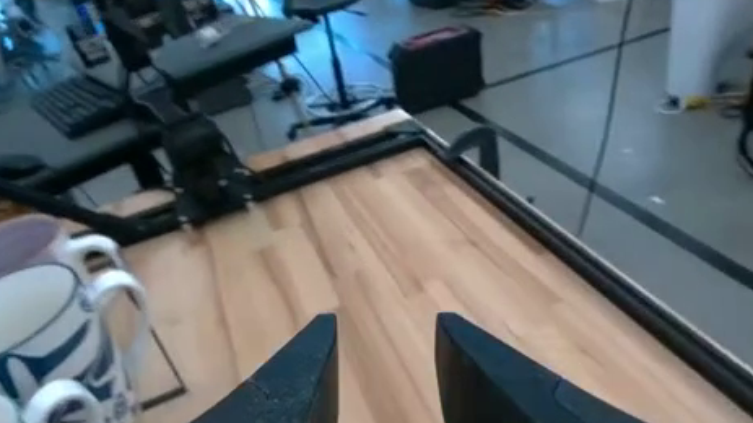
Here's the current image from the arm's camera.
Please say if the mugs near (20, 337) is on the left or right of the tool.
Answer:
left
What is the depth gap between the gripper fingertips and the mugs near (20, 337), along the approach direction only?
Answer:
0.144 m
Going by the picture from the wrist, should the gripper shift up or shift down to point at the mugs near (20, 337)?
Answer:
down
